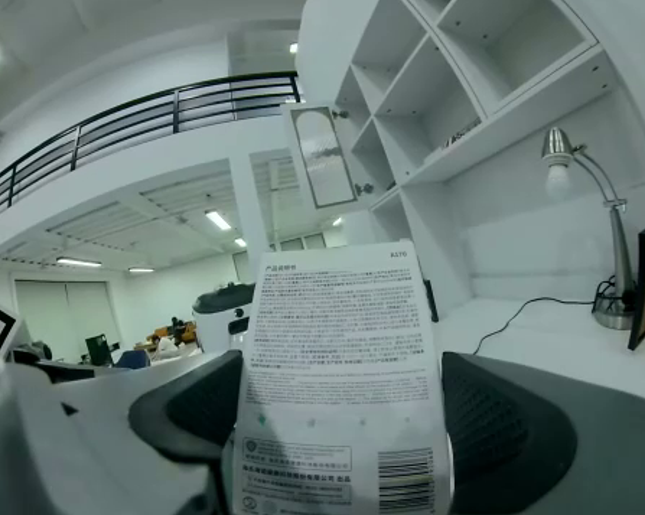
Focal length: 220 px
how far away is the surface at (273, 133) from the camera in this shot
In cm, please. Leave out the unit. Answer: 214.7
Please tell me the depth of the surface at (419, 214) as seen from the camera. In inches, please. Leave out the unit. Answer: 29.3
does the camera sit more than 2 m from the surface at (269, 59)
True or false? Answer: true
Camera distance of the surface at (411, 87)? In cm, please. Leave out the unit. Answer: 59.7
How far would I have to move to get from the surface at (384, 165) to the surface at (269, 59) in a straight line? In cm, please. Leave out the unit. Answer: 384.1
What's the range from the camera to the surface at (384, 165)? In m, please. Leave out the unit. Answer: 1.032
